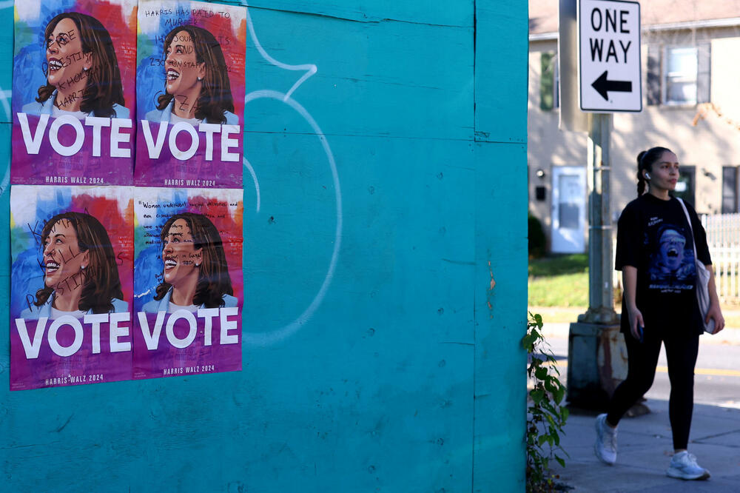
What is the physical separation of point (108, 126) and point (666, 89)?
2414 cm

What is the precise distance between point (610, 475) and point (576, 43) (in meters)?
3.82

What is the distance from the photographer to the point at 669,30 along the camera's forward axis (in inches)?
998

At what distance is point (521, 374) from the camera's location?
498 centimetres

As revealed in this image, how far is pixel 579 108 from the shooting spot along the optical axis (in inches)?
297

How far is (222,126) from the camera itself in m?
4.05

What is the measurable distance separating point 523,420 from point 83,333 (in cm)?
244

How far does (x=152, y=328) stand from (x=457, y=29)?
2169mm

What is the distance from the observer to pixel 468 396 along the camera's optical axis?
15.7 feet

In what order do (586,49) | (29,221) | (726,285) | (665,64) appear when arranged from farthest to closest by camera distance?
1. (665,64)
2. (726,285)
3. (586,49)
4. (29,221)

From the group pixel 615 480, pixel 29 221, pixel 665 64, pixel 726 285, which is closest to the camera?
pixel 29 221

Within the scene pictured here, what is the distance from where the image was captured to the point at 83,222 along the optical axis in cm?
372

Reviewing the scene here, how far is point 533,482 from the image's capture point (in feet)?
16.7

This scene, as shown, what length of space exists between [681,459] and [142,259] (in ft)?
12.0

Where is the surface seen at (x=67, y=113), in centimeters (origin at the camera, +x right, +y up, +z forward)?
(-121, 53, 368)

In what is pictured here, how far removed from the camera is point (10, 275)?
11.7 feet

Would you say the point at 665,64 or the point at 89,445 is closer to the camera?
the point at 89,445

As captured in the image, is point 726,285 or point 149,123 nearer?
point 149,123

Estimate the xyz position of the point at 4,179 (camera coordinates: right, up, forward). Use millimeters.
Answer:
(-1409, 258, 3541)

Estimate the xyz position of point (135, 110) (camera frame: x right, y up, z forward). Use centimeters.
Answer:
(-98, 57, 383)

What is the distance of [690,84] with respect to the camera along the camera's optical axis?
25.4 m

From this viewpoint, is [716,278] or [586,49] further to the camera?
[716,278]

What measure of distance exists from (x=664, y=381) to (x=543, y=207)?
18.1 meters
